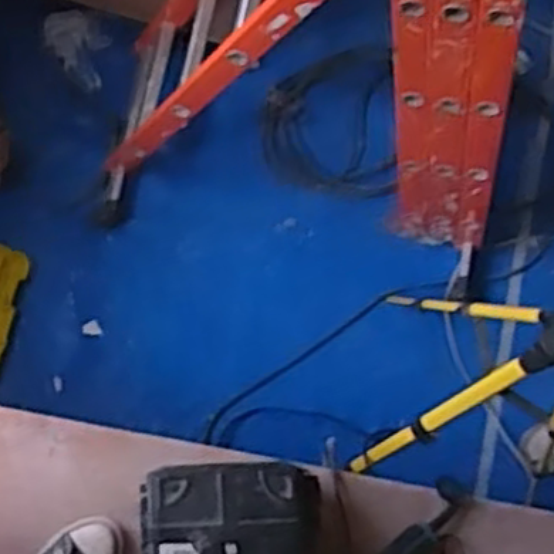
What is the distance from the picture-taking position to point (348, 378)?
83.43 inches

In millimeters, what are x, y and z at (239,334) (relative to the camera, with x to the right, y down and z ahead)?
(-84, 124, 2122)

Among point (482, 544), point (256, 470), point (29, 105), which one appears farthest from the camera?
point (29, 105)

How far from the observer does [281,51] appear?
2.233 m

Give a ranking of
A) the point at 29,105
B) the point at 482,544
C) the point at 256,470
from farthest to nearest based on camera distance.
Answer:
the point at 29,105
the point at 482,544
the point at 256,470

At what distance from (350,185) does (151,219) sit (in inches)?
17.62

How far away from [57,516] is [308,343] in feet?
2.927

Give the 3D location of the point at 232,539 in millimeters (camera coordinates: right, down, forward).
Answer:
(-57, 324, 1216)

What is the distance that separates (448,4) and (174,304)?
1055 millimetres

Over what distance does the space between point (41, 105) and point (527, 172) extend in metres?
1.102

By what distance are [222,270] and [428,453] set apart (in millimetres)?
583

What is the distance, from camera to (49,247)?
6.831ft

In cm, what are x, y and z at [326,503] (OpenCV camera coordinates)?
(6.4, 30.9, 135.4)

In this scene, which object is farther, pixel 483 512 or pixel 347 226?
pixel 347 226

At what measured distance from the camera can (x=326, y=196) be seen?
218.1 cm

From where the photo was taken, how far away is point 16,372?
202.9 centimetres

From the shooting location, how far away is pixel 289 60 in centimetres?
221.7

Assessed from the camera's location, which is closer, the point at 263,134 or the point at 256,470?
the point at 256,470

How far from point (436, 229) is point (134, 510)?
102.4 cm

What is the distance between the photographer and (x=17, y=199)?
6.885 ft

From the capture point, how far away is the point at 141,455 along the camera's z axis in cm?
134.5

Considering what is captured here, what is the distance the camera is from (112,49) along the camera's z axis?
219.3 centimetres
